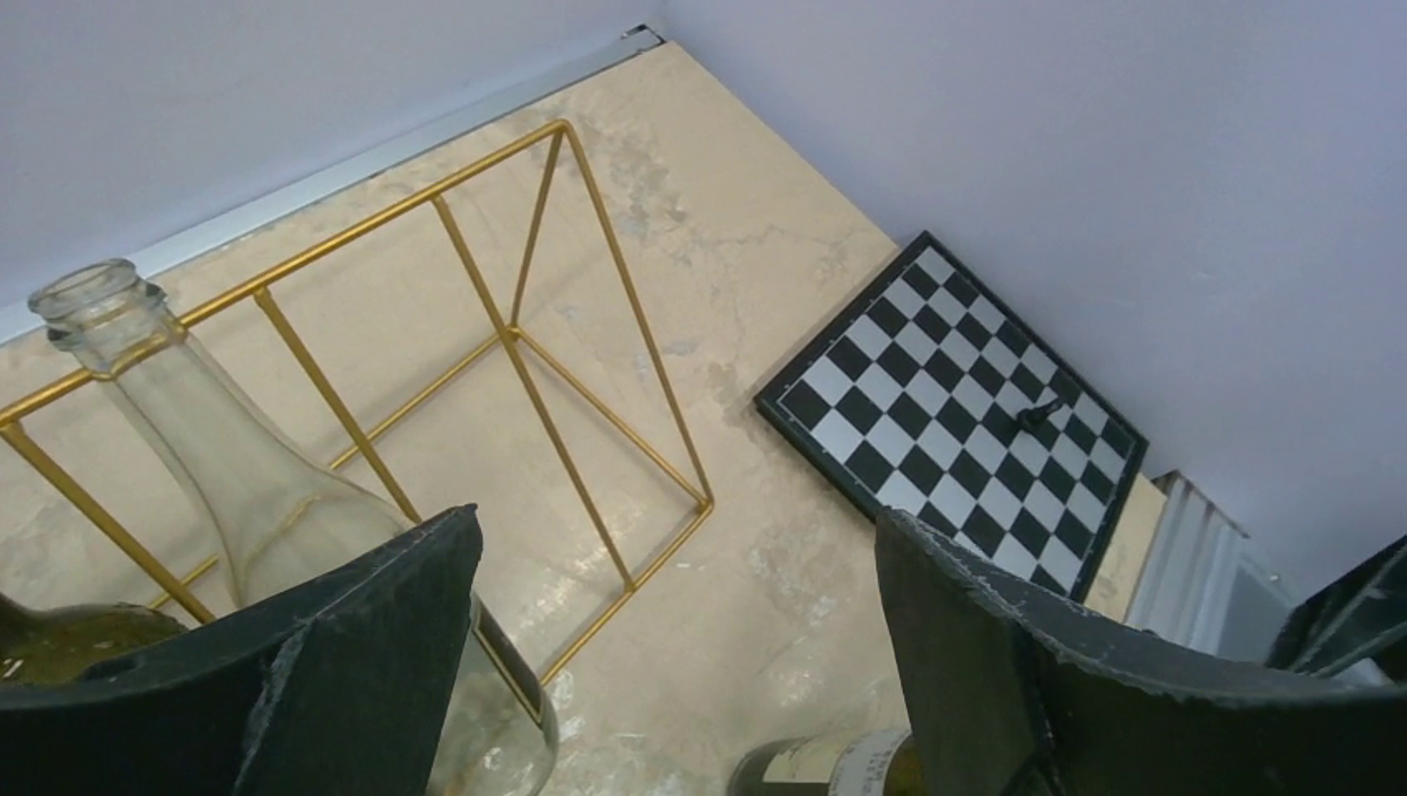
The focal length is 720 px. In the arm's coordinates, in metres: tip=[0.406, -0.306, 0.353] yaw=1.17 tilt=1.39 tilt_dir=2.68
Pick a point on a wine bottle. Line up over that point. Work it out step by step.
Wine bottle: at (60, 639)
Where the gripper would land: (527, 696)
Error right in the picture ≈ -0.156 m
Error up in the picture ≈ -0.004 m
Picture right, in the arm's axes = (cos(yaw), sin(yaw)) = (cos(1.17), sin(1.17)) = (0.390, 0.921)
Picture up, in the arm's axes = (-sin(yaw), cos(yaw)) = (-0.921, 0.390)
Move = error right * picture right + error up * picture up = -0.156 * (0.390, 0.921) + (-0.004) * (-0.921, 0.390) = (-0.057, -0.145) m
Target = tip + move = (0.406, -0.306) + (-0.057, -0.145) = (0.349, -0.451) m
Distance to move = sqrt((-0.057)^2 + (-0.145)^2) = 0.156 m
Already lined up (within 0.02 m)? 0.156 >= 0.02, so no
